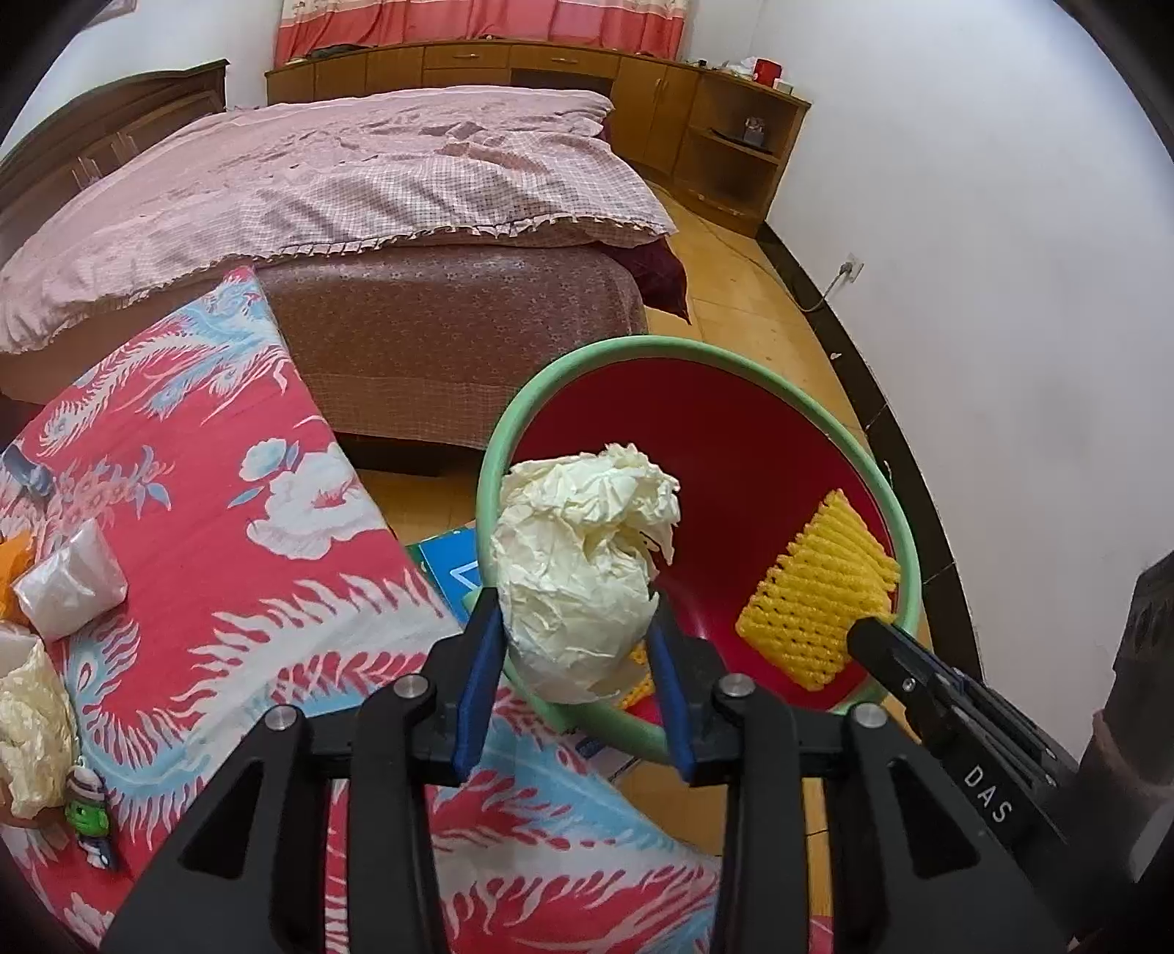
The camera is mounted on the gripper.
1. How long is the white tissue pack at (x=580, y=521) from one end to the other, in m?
0.068 m
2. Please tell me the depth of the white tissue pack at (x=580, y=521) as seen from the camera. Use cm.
10.8 cm
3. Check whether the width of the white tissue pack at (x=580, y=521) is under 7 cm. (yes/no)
yes
